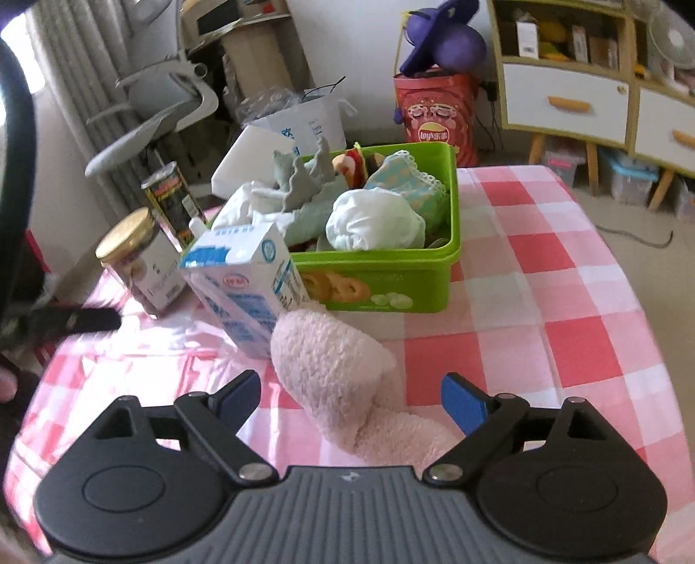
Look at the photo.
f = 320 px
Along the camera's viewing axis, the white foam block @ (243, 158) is 329 millimetres out.
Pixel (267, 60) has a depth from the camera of 1041 millimetres.
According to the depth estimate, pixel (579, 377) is 178 millimetres from the camera.
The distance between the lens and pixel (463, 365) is 213 millimetres.
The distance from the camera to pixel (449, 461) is 60 millimetres.
